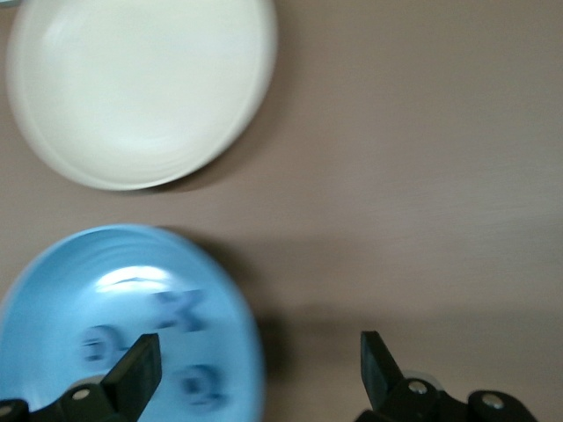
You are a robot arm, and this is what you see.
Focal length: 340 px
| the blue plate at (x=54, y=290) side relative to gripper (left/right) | Left. |
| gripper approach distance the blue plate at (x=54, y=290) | 0.084 m. |
